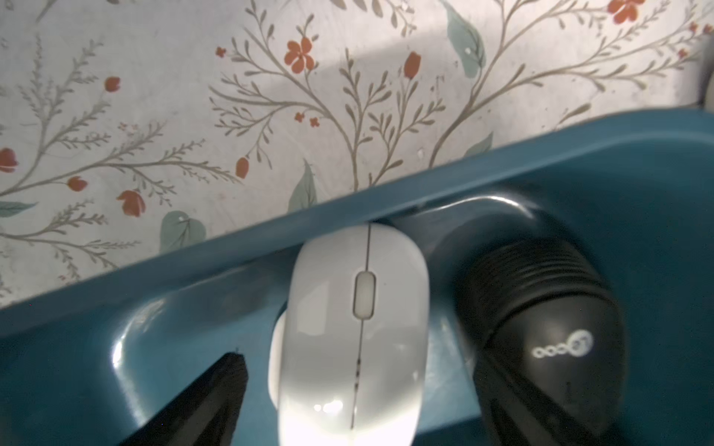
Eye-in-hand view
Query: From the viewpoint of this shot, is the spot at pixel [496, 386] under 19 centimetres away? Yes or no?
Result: yes
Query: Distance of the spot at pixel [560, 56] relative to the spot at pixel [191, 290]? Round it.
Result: Roughly 19 centimetres in a straight line.
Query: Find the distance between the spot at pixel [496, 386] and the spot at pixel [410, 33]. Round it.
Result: It's about 13 centimetres.
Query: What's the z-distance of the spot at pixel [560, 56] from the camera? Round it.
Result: That's 11 centimetres.
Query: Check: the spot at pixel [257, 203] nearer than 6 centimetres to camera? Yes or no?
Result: no
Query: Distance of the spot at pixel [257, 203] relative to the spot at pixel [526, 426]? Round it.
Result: ~12 centimetres
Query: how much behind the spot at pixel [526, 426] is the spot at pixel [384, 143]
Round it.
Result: Around 4 centimetres, I think.
